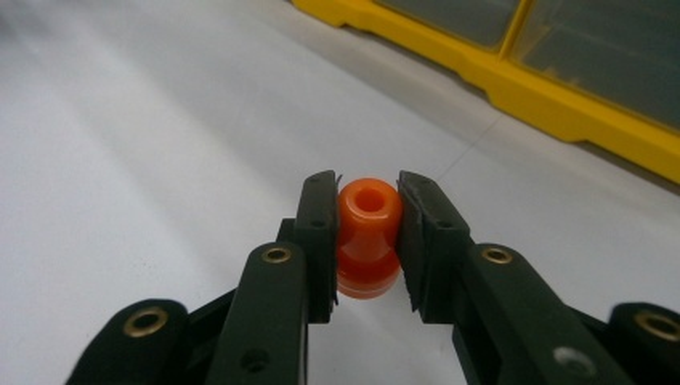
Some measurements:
Q: How far does the camera sit from the spot at pixel (514,119)? Answer in meters. Format: JSON
A: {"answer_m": 0.221}
Q: Judge whether the white table sheet at (145,145) lies more than 0.47 metres away from the camera. Format: JSON
A: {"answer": false}
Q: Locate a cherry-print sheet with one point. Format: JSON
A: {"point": null}
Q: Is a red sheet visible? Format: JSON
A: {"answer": false}
